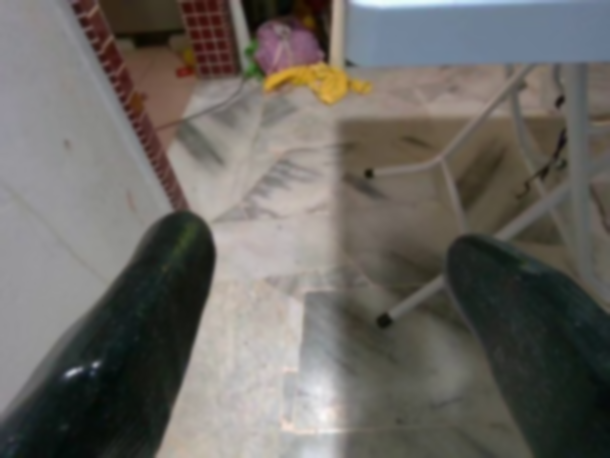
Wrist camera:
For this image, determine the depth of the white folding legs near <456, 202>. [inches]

39.2

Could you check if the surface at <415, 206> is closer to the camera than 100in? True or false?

True.

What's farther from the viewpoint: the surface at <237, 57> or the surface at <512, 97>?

surface at <237, 57>

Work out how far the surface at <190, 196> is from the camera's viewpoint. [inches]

46.0

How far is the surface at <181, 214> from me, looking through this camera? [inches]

3.8

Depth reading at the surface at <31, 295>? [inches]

20.8

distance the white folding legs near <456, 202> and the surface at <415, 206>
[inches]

4.8

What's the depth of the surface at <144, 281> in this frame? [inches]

2.7

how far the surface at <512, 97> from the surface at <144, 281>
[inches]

40.3

